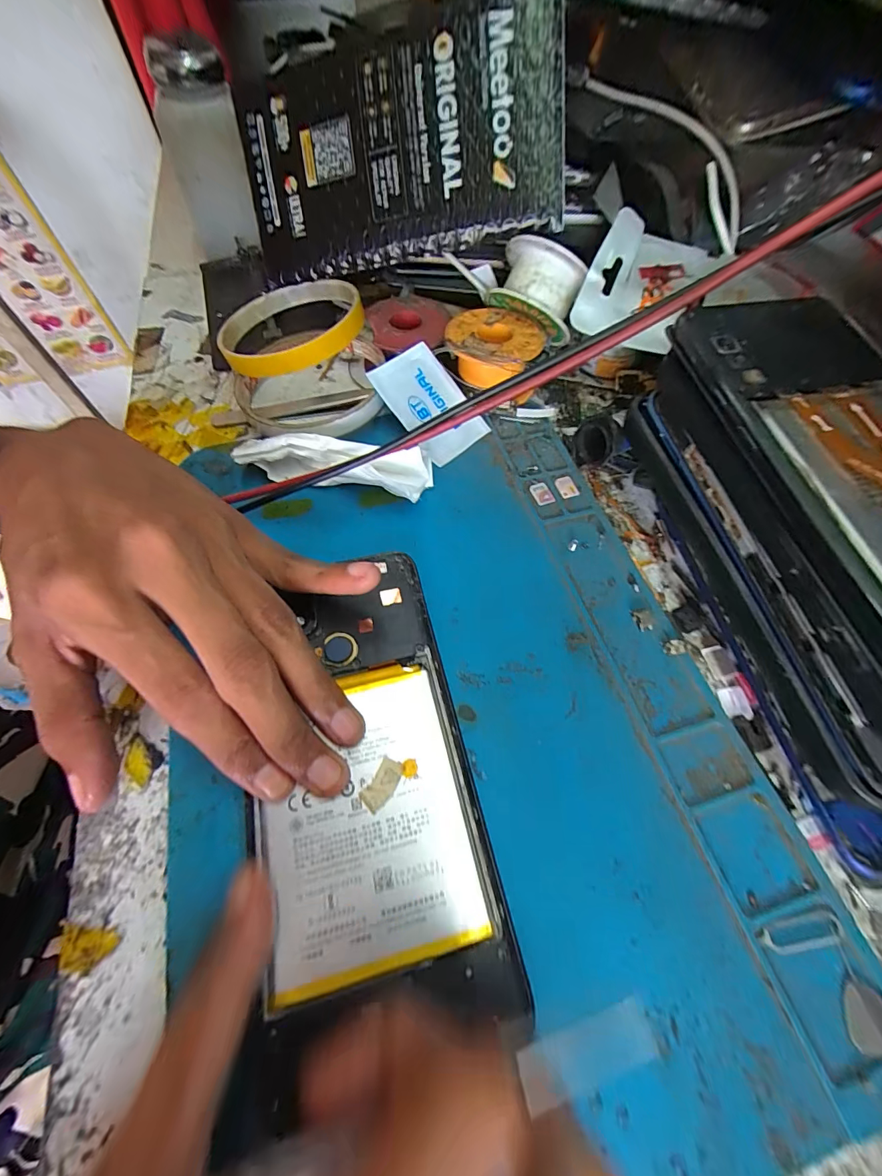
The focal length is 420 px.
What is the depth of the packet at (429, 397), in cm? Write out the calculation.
Edge pixels: (393, 358), (465, 452)
True span ≈ 6.3 cm
Span in pixels = √((465 − 393)² + (452 − 358)²) = 118 px
Distance = focal length × true span / span in pixels = 420 × 6.3 / 118 = 22.4 cm
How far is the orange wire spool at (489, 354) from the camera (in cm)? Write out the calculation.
Edge pixels: (445, 342), (545, 342)
True span ≈ 5.7 cm
Span in pixels = 545 − 445 = 100 px
Distance = focal length × true span / span in pixels = 420 × 5.7 / 100 = 23.9 cm
